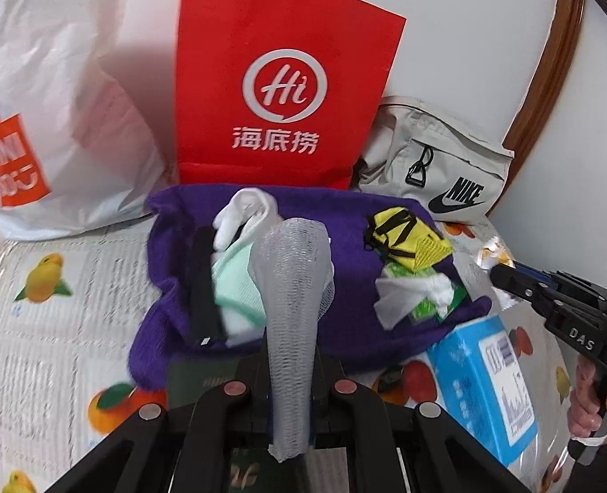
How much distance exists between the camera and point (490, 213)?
2.099ft

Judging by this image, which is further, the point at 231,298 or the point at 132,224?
the point at 132,224

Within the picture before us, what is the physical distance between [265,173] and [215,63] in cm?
14.6

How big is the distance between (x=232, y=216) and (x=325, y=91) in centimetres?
16.5

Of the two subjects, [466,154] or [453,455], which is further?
[466,154]

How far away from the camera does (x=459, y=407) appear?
20.0cm

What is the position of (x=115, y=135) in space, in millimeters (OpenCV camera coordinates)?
(-173, -108, 196)

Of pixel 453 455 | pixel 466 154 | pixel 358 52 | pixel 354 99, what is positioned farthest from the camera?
pixel 466 154

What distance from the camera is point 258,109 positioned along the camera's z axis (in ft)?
0.848

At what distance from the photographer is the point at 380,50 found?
0.228m

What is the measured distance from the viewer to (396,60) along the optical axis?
13.89 inches

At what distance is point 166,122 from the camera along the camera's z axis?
11.25 inches

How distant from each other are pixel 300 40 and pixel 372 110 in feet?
0.387

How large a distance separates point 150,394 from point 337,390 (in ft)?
0.576

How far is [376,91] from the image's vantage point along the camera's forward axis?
26.7 cm

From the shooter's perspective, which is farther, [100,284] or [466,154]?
[466,154]

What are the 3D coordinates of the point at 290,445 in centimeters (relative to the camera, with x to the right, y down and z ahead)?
(-0.3, 6.0, 6.7)

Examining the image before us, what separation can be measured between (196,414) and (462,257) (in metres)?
0.448

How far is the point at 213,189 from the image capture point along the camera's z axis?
0.292 m

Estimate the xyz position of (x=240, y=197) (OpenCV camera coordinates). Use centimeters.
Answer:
(-5.5, -4.3, 23.1)

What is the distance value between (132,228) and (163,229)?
0.256ft

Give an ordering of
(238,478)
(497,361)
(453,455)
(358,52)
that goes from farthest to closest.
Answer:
(358,52) → (497,361) → (238,478) → (453,455)

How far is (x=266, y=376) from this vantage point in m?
0.080
